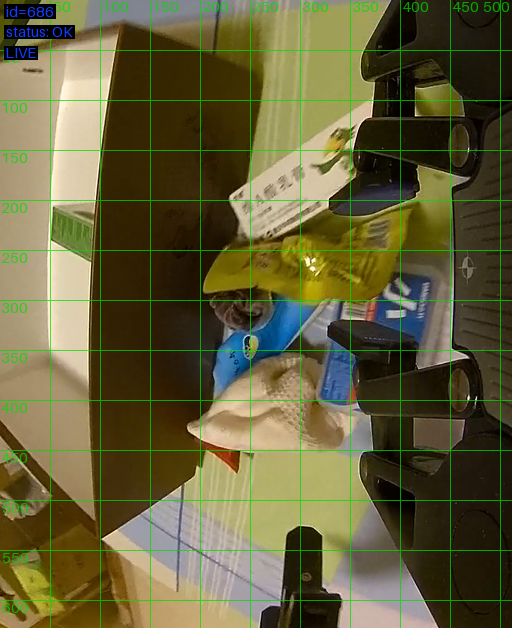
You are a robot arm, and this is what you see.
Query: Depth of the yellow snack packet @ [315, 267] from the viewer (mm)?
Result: ~204 millimeters
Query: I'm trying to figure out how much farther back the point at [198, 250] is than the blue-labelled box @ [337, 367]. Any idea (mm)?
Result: ~36 millimeters
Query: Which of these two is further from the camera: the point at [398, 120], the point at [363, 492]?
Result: the point at [363, 492]
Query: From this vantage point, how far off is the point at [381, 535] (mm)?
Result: ~277 millimeters
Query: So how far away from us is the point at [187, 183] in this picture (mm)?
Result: ~224 millimeters
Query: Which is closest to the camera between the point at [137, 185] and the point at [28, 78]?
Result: the point at [137, 185]
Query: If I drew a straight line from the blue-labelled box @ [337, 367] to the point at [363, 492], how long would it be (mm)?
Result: ~123 millimeters
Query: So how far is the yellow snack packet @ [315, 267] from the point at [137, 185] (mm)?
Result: ~97 millimeters
